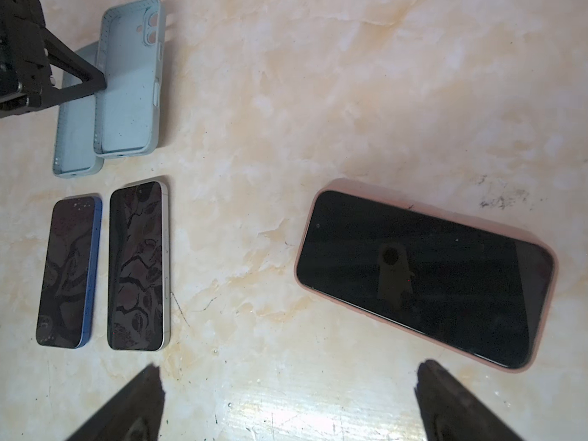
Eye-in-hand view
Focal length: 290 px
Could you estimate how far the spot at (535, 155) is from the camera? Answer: around 0.181 m
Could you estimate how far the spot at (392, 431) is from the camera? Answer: around 0.190 m
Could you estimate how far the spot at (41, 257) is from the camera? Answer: around 0.332 m
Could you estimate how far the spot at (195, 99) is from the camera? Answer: around 0.281 m
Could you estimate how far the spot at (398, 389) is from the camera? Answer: around 0.192 m
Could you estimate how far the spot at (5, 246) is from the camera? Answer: around 0.358 m
